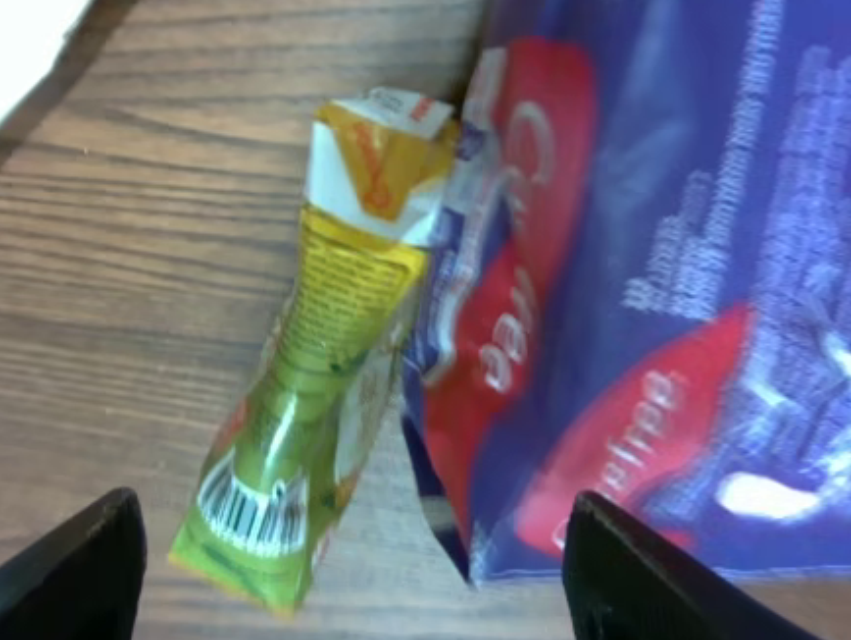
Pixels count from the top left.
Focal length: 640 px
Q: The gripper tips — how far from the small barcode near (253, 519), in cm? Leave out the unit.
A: 7.1
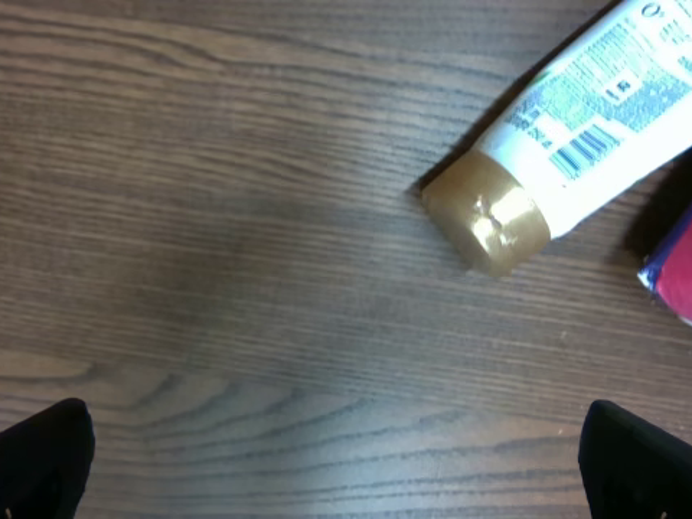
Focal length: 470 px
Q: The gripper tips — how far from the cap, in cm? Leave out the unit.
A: 10.7
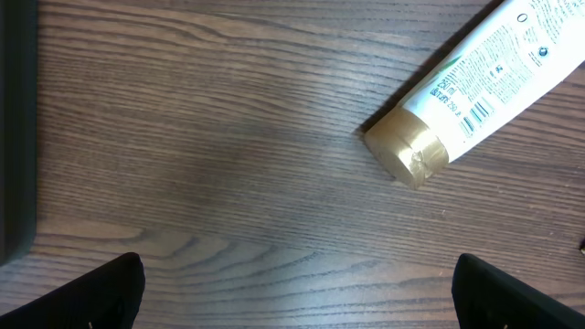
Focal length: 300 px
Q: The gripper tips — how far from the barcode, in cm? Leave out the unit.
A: 14.0
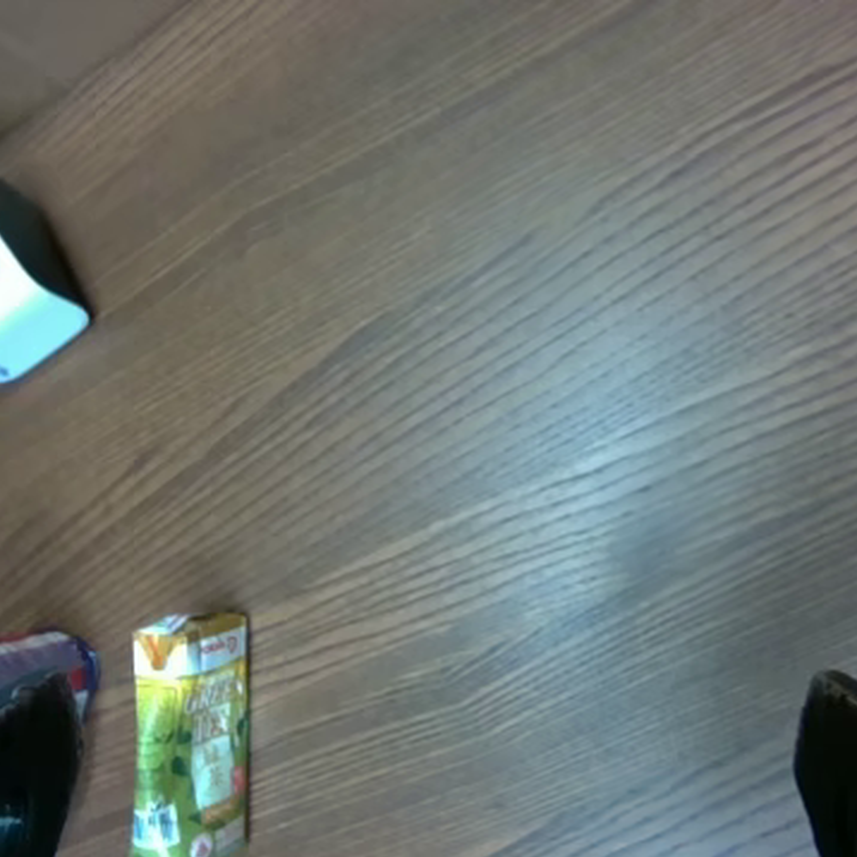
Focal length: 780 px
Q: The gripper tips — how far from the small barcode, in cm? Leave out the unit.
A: 36.6
